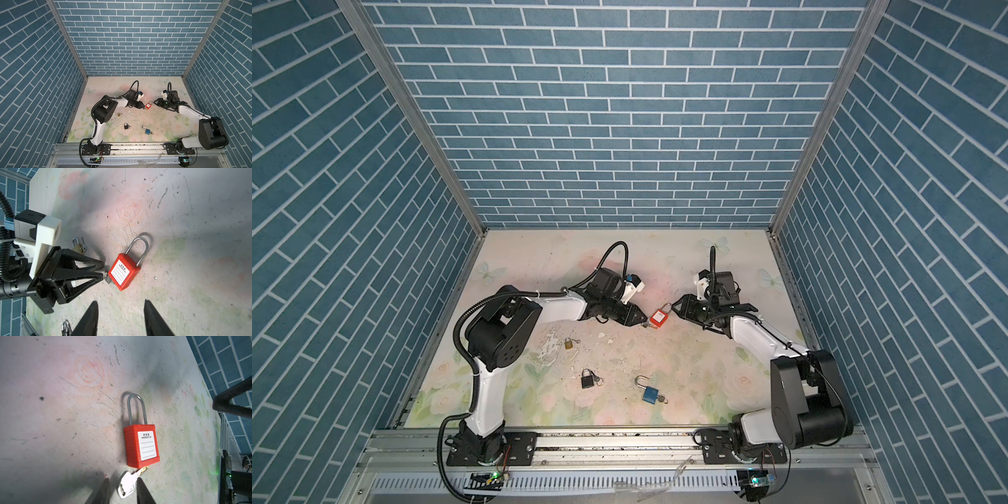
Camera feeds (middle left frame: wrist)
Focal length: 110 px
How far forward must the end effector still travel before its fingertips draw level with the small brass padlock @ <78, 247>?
around 18.2 cm
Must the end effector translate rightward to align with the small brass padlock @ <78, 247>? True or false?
false
